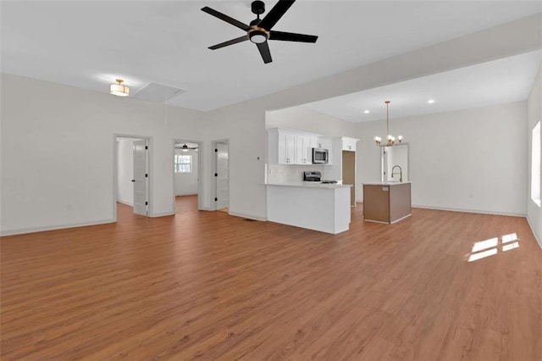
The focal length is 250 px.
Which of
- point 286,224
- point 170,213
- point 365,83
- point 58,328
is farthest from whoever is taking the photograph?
point 170,213

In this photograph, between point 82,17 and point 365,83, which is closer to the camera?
point 82,17

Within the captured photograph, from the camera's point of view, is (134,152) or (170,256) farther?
(134,152)

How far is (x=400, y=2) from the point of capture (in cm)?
263

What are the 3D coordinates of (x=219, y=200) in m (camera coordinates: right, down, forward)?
(-1.62, 0.63, 7.86)

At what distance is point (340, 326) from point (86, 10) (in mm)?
4056

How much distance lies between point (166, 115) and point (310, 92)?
4118mm

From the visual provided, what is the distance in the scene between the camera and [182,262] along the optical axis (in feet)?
10.9

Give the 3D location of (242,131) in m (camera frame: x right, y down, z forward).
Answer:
(-0.75, -1.28, 6.54)

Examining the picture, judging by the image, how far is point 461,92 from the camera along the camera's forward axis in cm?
567

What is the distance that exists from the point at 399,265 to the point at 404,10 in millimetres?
3013

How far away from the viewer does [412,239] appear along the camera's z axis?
4375mm

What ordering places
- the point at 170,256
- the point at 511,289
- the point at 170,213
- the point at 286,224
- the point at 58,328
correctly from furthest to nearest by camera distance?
the point at 170,213 > the point at 286,224 > the point at 170,256 > the point at 511,289 > the point at 58,328

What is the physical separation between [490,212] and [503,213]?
0.25 m

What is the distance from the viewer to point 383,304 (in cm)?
227

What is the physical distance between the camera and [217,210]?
303 inches

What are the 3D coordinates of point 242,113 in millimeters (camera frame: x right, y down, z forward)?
(-745, -1747, 6539)

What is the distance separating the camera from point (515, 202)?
6.39 m

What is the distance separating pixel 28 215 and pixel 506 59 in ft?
29.3

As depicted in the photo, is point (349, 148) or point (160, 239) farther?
point (349, 148)

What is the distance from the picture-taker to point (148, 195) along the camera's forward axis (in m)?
6.70

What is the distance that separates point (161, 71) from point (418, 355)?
517 centimetres

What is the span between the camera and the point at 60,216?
520 centimetres
